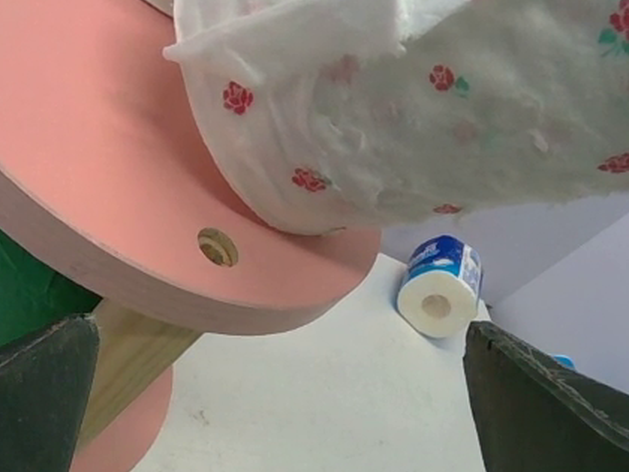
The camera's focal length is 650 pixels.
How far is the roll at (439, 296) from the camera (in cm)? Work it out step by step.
True span ≈ 14.5 cm
Endpoints: (425, 335), (461, 241)
Span in the image = √((461 - 425)² + (335 - 241)²) = 101 px
Depth = focal length · true span / span in the image = 650 · 14.5 / 101 = 93.3 cm
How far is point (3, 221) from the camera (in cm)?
15.6
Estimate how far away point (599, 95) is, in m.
0.131
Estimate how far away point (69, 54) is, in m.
0.189
